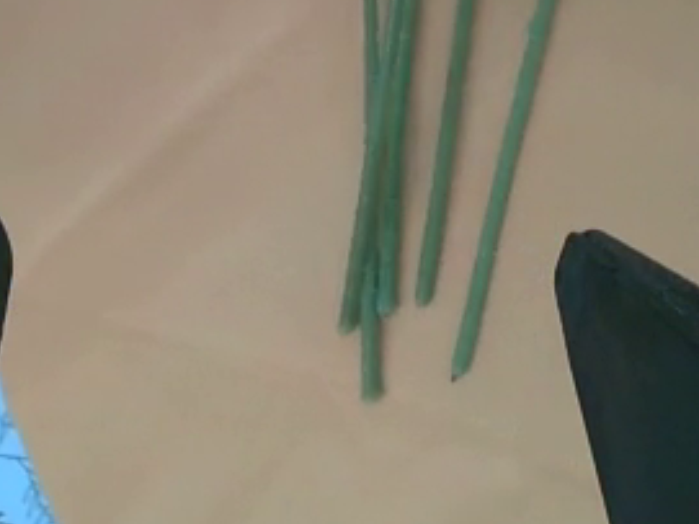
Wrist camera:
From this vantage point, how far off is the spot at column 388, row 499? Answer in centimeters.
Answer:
approximately 34.4 centimeters
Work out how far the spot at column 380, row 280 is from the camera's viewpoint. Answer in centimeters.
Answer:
approximately 34.3 centimeters
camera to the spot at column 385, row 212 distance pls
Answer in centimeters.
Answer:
approximately 34.1 centimeters
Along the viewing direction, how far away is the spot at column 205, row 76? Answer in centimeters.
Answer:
approximately 37.8 centimeters
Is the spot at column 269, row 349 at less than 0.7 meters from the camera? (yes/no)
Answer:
yes
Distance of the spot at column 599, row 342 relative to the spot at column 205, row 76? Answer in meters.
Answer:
approximately 0.271 meters
